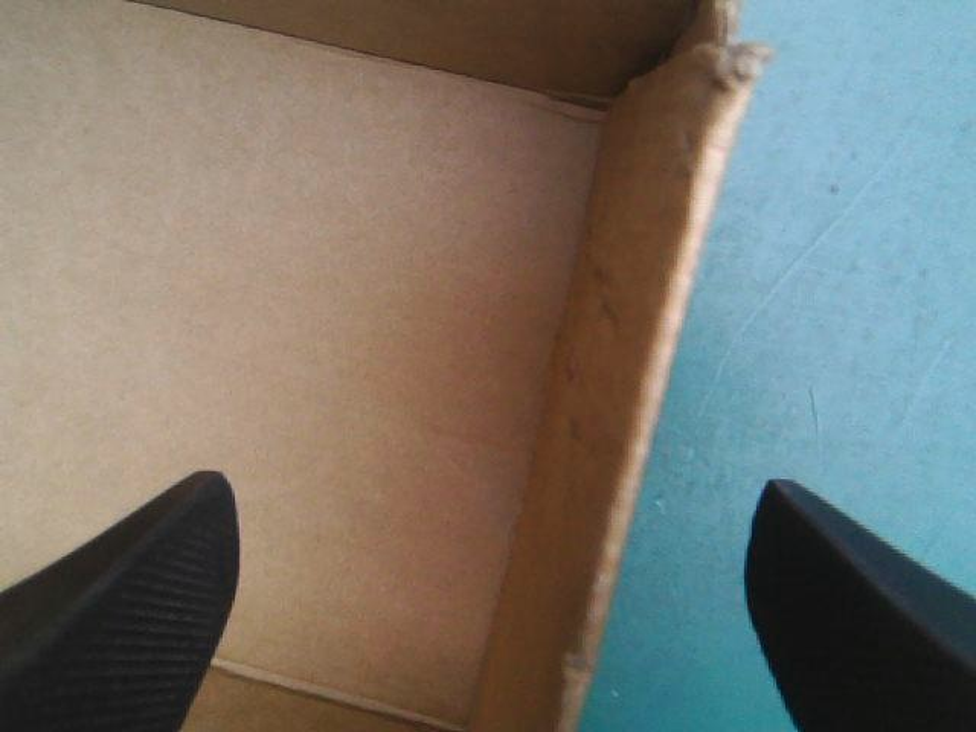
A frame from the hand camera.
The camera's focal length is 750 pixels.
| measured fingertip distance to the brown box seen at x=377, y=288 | 97 mm |
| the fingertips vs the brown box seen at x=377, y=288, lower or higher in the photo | lower |
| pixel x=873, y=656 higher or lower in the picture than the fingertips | lower |
